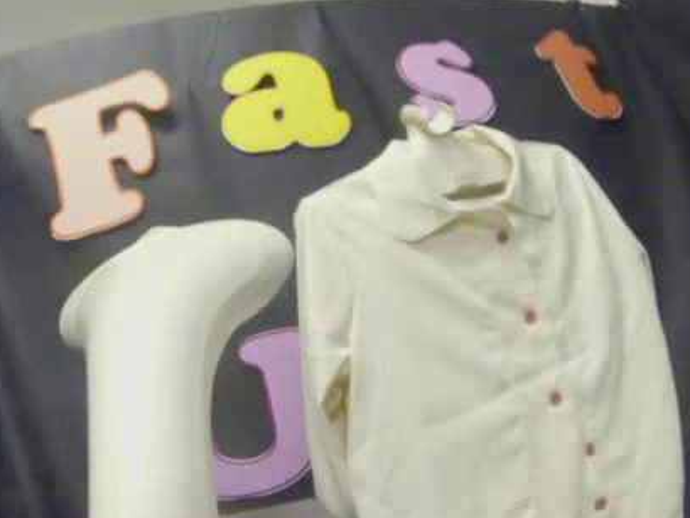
I'd like to know the distance between point [142, 178] and point [425, 252]. [metres] Return JSON.

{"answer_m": 0.550}

Tell me if point [485, 171] is nearer to the camera than 0.9 m. Return JSON.

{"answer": true}

Range to point [142, 178]? [metres] Return JSON.

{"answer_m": 0.889}

Can you tell how far point [118, 95] is from the camera? [metres] Return JSON.

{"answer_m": 0.922}

depth from camera for point [425, 252]
[metres] Return JSON.

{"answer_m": 0.573}

Hey, which is nearer the camera, point [469, 476] or point [117, 86]? Return JSON.

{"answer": "point [469, 476]"}

Compute the depth of point [560, 0] in camera coordinates. [metres] Return JSON.

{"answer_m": 1.305}

how far between point [117, 86] and point [485, 171]
[metres] Return JSON.

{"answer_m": 0.690}

